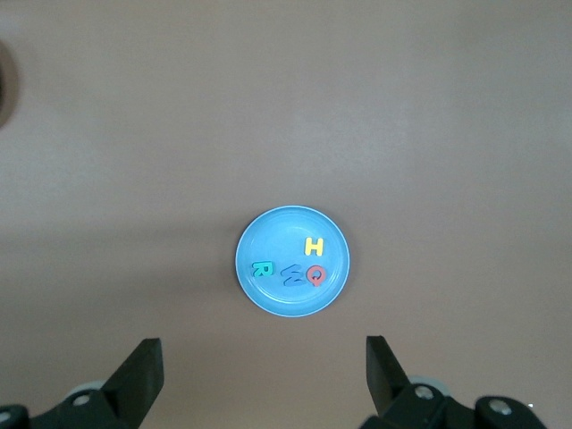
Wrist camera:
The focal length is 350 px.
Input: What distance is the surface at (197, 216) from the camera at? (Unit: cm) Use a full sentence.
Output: Seen from the camera, the surface at (197, 216) lies at a depth of 61.4 cm.
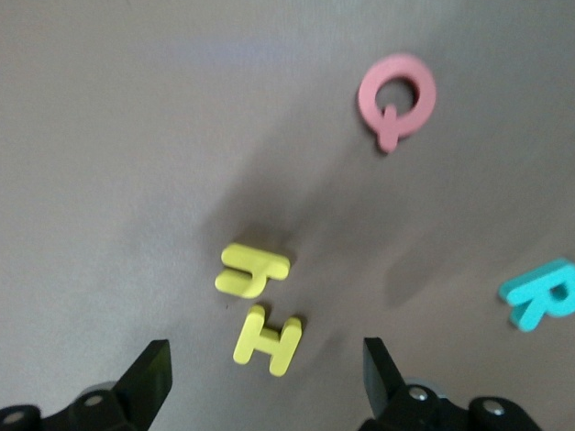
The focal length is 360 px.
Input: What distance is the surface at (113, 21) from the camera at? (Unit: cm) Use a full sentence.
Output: Seen from the camera, the surface at (113, 21) lies at a depth of 15.5 cm.
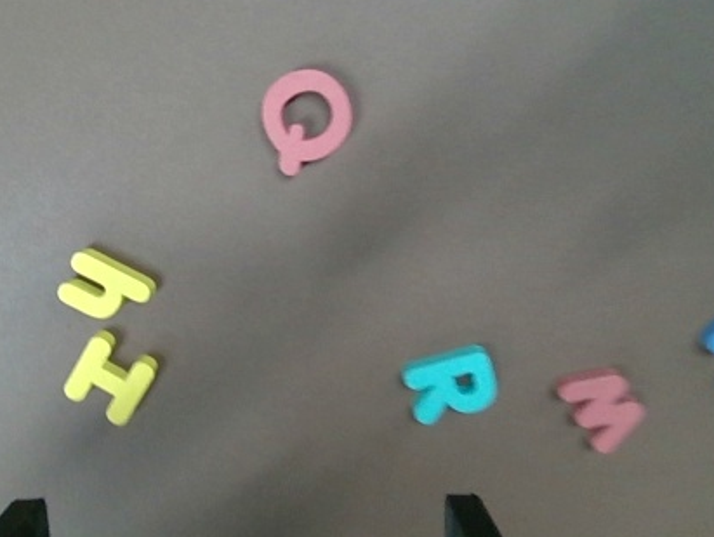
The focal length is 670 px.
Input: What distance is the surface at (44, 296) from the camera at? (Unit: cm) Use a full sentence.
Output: Seen from the camera, the surface at (44, 296) lies at a depth of 26.6 cm.
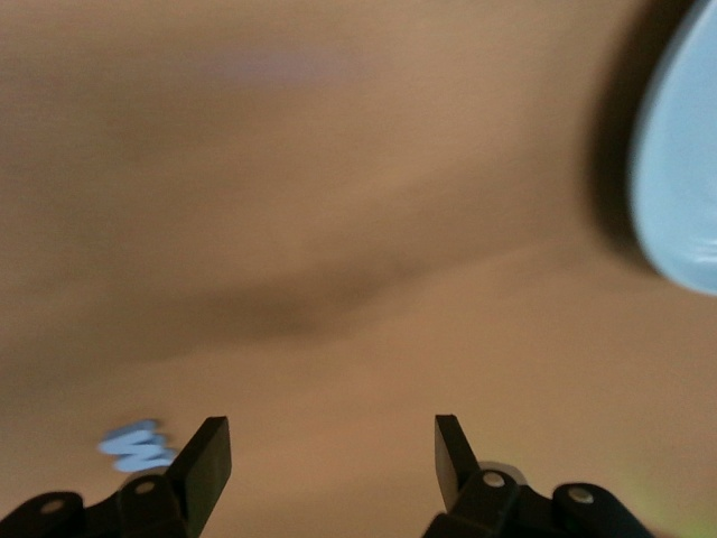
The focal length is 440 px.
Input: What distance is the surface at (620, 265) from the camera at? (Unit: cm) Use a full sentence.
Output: Seen from the camera, the surface at (620, 265) lies at a depth of 23.6 cm.
